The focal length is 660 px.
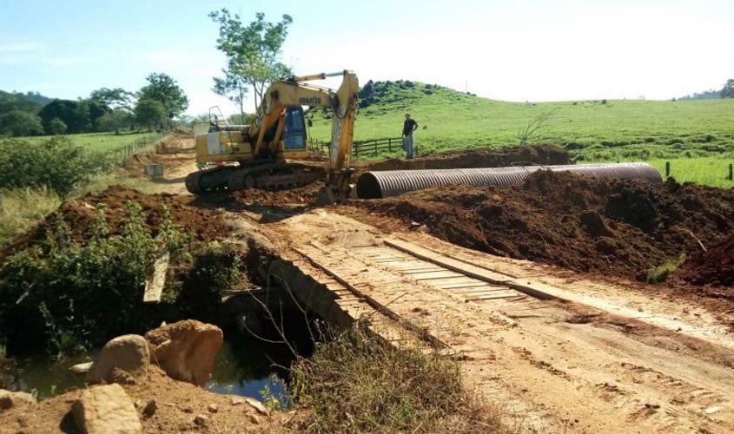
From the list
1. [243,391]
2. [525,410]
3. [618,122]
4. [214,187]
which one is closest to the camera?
[525,410]

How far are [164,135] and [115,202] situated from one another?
2043 inches

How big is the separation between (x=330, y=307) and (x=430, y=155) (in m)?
21.7

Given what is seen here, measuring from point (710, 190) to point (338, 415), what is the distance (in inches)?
518

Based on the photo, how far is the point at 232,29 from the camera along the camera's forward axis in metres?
54.5

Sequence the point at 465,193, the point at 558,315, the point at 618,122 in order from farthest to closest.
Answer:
the point at 618,122, the point at 465,193, the point at 558,315

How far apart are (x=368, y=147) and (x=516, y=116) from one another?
110 ft

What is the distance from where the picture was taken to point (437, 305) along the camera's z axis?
25.3 ft

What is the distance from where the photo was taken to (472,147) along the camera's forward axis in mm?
37438

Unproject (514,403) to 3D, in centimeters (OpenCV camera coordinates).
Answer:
(114, 143, 507)

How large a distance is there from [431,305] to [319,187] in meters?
13.1

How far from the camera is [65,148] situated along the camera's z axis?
21250mm

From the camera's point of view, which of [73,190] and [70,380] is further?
[73,190]

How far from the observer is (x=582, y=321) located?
7.05m

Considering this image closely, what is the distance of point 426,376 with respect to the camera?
506 cm

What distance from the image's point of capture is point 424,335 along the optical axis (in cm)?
641

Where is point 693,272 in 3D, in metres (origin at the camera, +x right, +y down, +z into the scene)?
(4.62, 0.79, 9.32)

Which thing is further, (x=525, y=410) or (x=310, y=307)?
(x=310, y=307)

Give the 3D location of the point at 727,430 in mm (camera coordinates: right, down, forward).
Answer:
(2498, 1478, 4570)

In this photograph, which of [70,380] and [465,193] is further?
[465,193]

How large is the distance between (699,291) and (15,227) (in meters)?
13.3

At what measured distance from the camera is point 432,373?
505 cm

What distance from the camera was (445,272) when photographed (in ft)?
31.5
